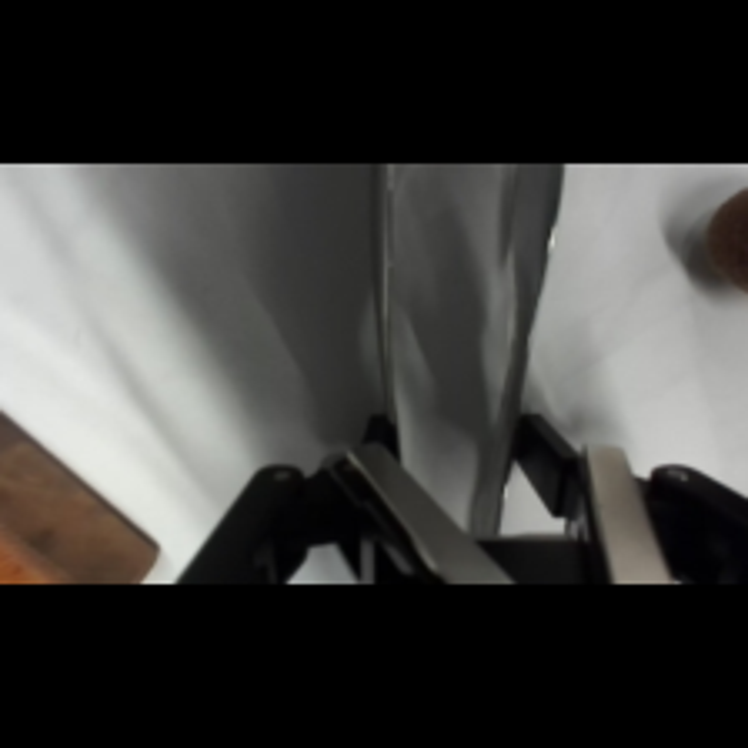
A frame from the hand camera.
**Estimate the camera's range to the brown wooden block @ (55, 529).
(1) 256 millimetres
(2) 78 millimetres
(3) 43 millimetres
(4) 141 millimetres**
(4) 141 millimetres

